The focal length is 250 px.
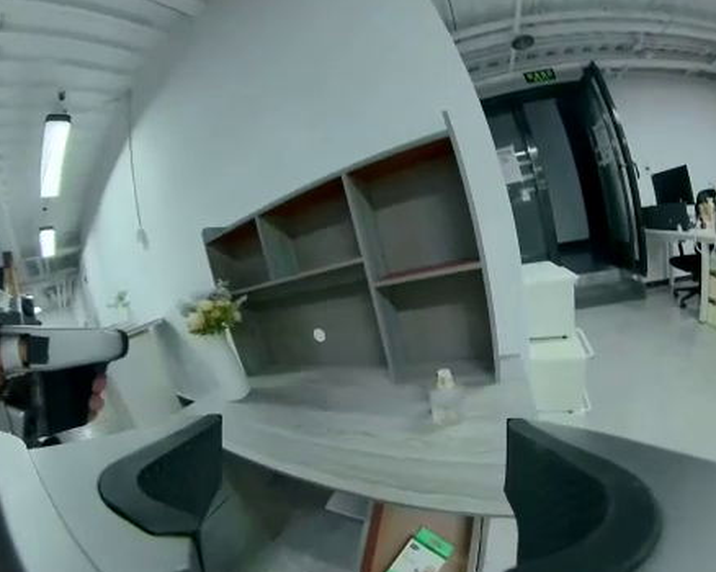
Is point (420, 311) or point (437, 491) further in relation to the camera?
point (420, 311)

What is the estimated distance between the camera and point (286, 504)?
825 millimetres

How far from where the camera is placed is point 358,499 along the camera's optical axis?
649 mm

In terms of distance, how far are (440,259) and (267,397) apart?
64.0cm

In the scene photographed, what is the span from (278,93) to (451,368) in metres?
1.01

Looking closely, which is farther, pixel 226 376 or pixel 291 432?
pixel 226 376

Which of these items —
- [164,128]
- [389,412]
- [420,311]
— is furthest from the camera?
[164,128]

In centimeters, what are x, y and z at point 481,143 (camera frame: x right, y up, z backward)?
(28.9, 34.0, -50.5)

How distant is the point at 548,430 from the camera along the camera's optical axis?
5.6cm

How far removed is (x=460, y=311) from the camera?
1.994 ft

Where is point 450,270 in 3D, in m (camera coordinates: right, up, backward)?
(0.188, 0.033, -0.483)

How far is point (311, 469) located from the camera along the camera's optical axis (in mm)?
360

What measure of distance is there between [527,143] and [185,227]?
3455 millimetres

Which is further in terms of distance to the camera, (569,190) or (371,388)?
(569,190)

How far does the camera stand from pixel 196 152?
0.92 metres

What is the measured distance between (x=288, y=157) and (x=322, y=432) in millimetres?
783

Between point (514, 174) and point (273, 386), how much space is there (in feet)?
10.66

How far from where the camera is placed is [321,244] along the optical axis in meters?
0.74

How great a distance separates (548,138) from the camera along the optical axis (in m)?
2.27

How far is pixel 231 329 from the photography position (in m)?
0.85

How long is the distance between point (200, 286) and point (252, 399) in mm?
688

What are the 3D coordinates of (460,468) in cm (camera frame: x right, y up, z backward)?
(15.2, -26.6, -29.2)

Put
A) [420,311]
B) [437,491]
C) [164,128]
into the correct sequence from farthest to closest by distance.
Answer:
[164,128], [420,311], [437,491]
